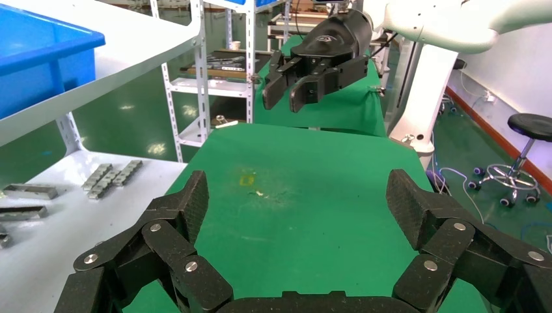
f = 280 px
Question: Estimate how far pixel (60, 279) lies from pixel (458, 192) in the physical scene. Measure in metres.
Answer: 2.299

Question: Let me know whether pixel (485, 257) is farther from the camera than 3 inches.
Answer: yes

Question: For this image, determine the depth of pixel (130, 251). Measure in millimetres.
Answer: 101

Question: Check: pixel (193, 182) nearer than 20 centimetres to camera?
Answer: yes

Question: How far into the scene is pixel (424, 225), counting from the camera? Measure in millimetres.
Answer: 119

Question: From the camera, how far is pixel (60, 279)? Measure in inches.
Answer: 20.3

